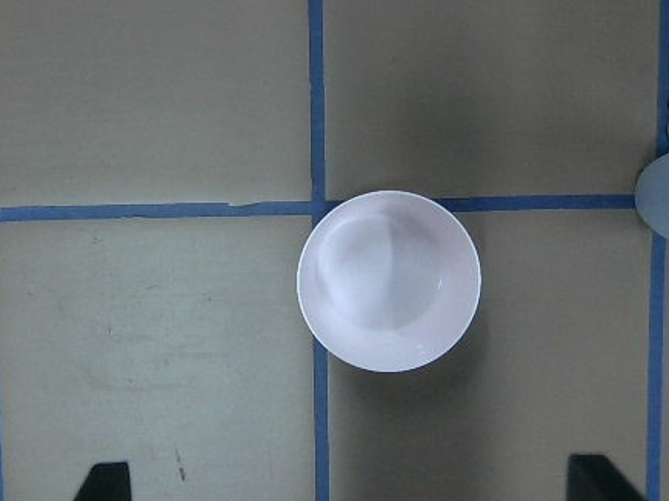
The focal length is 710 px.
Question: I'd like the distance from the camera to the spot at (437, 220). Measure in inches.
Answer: 19.0

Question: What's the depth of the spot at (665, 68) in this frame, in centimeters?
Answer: 49.9

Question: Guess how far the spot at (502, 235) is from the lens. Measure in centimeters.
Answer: 51.1

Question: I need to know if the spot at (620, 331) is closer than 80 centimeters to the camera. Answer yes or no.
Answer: yes

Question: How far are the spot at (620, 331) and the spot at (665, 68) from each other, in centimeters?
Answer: 18.7

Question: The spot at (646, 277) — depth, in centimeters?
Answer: 52.0

